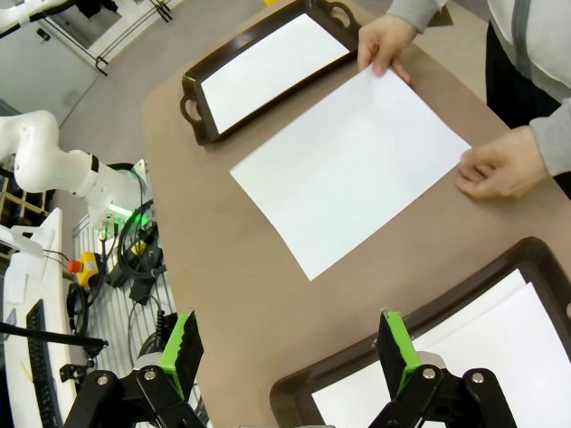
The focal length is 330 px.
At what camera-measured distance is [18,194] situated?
2456 mm

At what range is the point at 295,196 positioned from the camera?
493 mm

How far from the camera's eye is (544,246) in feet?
0.952

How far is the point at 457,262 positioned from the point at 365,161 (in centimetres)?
19.7

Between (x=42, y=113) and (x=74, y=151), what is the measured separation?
0.451 feet

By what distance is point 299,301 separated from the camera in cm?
42.8

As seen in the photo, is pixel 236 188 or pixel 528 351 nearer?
pixel 528 351

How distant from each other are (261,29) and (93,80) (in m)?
4.230

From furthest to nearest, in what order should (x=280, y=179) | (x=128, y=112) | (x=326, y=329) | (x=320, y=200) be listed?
(x=128, y=112), (x=280, y=179), (x=320, y=200), (x=326, y=329)

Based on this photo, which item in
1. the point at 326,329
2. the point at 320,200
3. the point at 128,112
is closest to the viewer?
the point at 326,329

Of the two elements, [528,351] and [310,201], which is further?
[310,201]

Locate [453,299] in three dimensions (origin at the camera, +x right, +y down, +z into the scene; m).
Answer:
(0.194, 0.097, 0.333)

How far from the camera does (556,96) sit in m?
0.384

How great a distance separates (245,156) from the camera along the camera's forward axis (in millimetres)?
570

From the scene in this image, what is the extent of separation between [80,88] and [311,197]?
15.042 feet

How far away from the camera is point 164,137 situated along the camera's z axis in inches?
27.98

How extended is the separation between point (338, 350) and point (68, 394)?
0.793 meters

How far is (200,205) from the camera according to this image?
57.3 centimetres

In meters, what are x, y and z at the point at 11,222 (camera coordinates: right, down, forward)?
(-2.593, 0.054, 2.296)

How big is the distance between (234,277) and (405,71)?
0.443m

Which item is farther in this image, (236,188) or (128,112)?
(128,112)

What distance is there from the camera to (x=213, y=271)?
1.666ft

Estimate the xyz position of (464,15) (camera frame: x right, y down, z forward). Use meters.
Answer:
(1.095, -1.230, 1.525)
